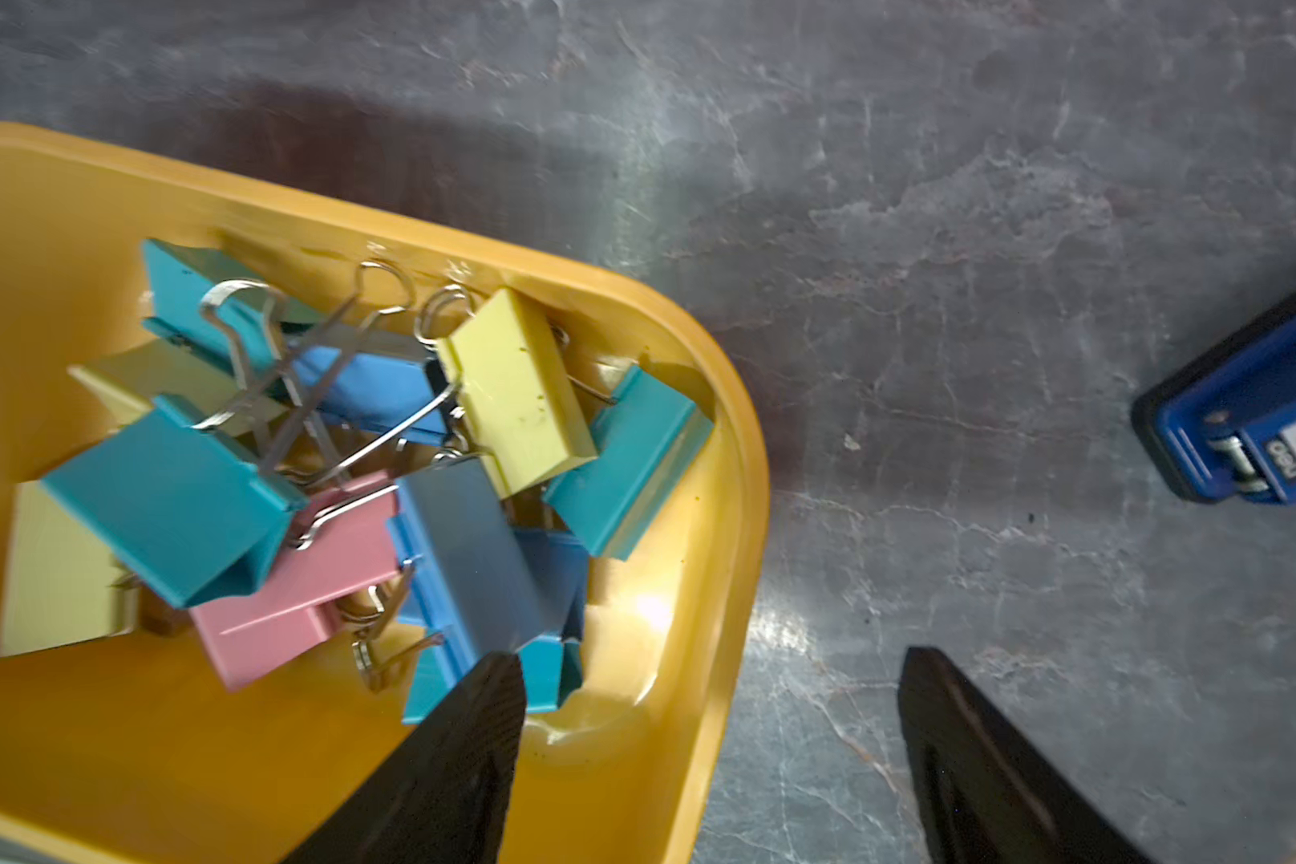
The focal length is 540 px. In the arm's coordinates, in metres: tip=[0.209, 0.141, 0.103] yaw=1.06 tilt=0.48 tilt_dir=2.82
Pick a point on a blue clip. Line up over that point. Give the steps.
Blue clip: at (652, 432)
Where the gripper would land: (719, 617)
Error right in the picture ~ -0.024 m
Error up in the picture ~ 0.036 m
Picture right, in the arm's axes = (cos(yaw), sin(yaw)) = (cos(1.06), sin(1.06)) = (0.489, 0.872)
Picture up, in the arm's axes = (-sin(yaw), cos(yaw)) = (-0.872, 0.489)
Move = error right * picture right + error up * picture up = -0.024 * (0.489, 0.872) + 0.036 * (-0.872, 0.489) = (-0.043, -0.003) m
Target = tip + move = (0.209, 0.141) + (-0.043, -0.003) = (0.166, 0.138) m
Distance to move = sqrt((-0.043)**2 + (-0.003)**2) = 0.043 m
Already lined up (within 0.02 m)? 0.043 >= 0.02, so no
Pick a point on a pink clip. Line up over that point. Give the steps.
Pink clip: at (261, 629)
Where the gripper would land: (719, 617)
Error right in the picture ~ -0.150 m
Error up in the picture ~ -0.025 m
Picture right, in the arm's axes = (cos(yaw), sin(yaw)) = (cos(1.06), sin(1.06)) = (0.489, 0.872)
Picture up, in the arm's axes = (-sin(yaw), cos(yaw)) = (-0.872, 0.489)
Move = error right * picture right + error up * picture up = -0.150 * (0.489, 0.872) + (-0.025) * (-0.872, 0.489) = (-0.052, -0.143) m
Target = tip + move = (0.209, 0.141) + (-0.052, -0.143) = (0.157, -0.002) m
Distance to move = sqrt((-0.052)**2 + (-0.143)**2) = 0.152 m
Already lined up (within 0.02 m)? 0.152 >= 0.02, so no
